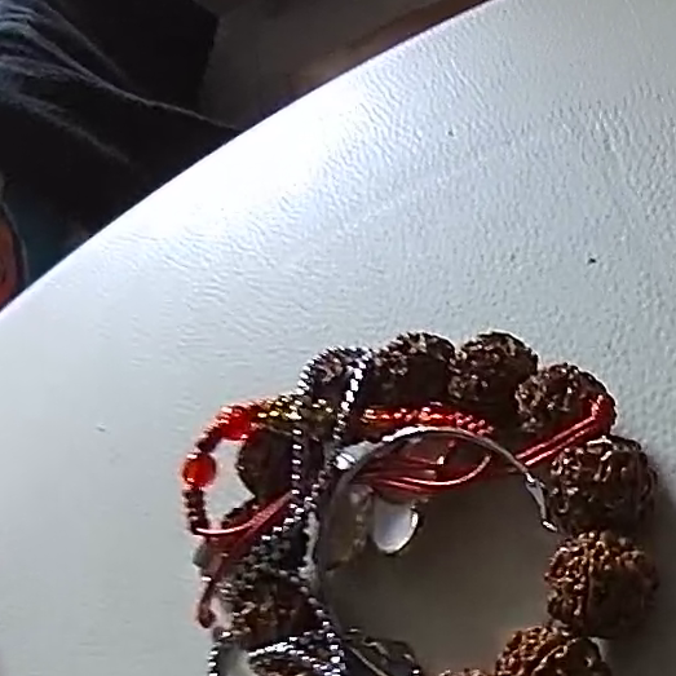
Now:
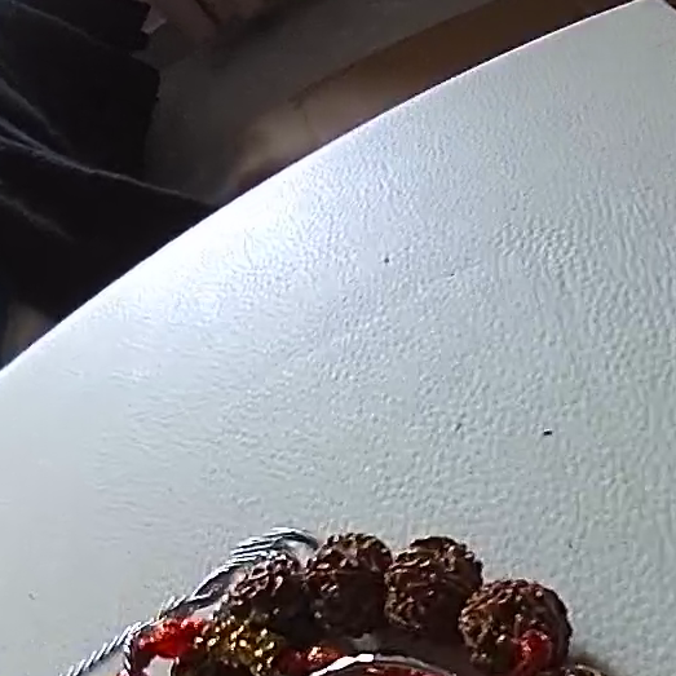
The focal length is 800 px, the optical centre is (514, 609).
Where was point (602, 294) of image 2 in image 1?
[643, 154]
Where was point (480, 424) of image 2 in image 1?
[531, 256]
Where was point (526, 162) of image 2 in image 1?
[577, 55]
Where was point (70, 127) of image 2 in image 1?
[129, 65]
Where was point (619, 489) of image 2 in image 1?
[654, 302]
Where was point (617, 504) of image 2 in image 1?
[651, 314]
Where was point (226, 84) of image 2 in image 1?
[282, 31]
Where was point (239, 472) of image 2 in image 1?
[309, 305]
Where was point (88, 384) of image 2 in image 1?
[165, 248]
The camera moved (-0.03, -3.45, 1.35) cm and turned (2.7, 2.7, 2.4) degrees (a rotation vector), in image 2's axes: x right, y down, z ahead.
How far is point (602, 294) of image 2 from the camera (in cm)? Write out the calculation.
Same point in image 1: (643, 154)
Lens distortion: too large to triangulate
Depth by eye ≈ 15.7 cm
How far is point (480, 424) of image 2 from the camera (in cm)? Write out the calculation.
Same point in image 1: (531, 256)
Lens distortion: too large to triangulate
Depth by eye ≈ 15.7 cm
